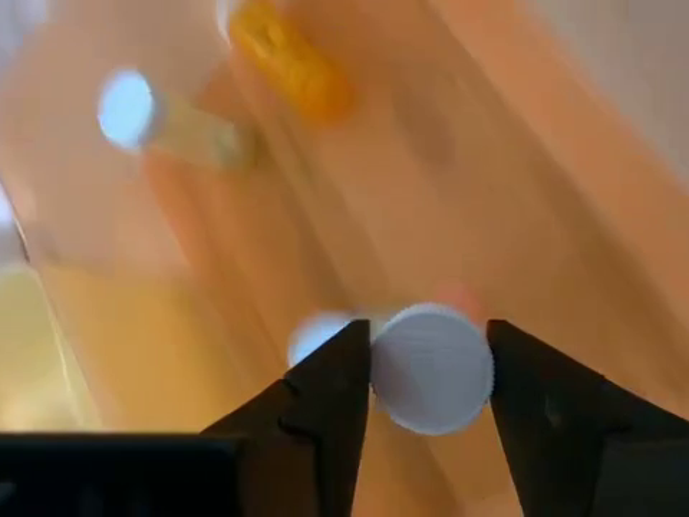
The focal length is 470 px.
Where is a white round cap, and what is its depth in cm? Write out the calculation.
Location: (429, 346)
Edges: (432, 303), (432, 434)
Apparent span = 434 − 303 = 131 px
True span ≈ 2.6 cm
Depth = focal length × true span ÷ apparent span = 470 × 2.6 ÷ 131 = 9.3 cm
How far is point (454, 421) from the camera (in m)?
0.092
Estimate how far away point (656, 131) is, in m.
0.165
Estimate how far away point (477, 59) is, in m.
0.189
